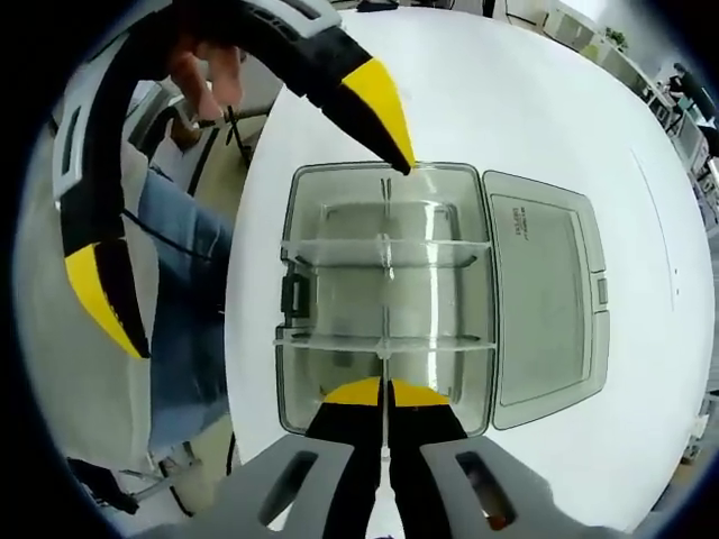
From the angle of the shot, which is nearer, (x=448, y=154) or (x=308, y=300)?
(x=308, y=300)

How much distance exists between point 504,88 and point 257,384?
425 millimetres

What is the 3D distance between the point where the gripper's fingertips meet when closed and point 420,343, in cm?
2.0

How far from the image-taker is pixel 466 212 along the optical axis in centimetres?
15.1

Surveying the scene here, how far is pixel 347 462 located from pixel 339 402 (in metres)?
0.033

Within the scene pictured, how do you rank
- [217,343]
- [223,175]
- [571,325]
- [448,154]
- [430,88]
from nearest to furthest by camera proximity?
[571,325], [448,154], [430,88], [217,343], [223,175]

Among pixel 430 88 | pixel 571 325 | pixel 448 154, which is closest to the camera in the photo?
pixel 571 325

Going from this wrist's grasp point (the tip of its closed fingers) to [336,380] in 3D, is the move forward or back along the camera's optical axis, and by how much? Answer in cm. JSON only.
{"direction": "forward", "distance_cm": 2.5}

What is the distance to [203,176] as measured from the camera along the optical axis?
1.089 metres

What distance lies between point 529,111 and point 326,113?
0.875ft

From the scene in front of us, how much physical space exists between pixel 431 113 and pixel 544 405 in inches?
10.67

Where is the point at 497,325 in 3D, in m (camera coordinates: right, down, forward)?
(0.062, 0.027, 0.110)

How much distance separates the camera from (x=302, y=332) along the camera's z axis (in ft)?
0.455

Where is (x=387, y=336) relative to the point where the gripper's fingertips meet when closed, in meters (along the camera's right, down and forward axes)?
(-0.005, -0.012, 0.030)

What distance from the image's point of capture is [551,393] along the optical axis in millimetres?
119

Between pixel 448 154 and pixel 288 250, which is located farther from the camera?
pixel 448 154

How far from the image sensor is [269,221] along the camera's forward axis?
0.599 feet

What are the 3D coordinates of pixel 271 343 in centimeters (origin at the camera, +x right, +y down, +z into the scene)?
(-8.1, 5.4, 16.3)

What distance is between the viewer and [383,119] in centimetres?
7.6

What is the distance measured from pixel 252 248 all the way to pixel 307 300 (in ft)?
0.249

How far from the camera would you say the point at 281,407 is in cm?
10.7

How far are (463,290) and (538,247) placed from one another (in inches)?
2.73

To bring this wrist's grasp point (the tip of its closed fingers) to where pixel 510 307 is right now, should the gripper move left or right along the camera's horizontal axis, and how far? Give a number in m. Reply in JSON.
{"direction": "right", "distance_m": 0.082}

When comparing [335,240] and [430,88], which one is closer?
[335,240]

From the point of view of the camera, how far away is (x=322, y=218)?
0.584ft

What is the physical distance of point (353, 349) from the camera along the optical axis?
4.31 inches

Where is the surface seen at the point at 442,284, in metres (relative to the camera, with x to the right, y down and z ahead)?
(0.046, 0.009, 0.163)
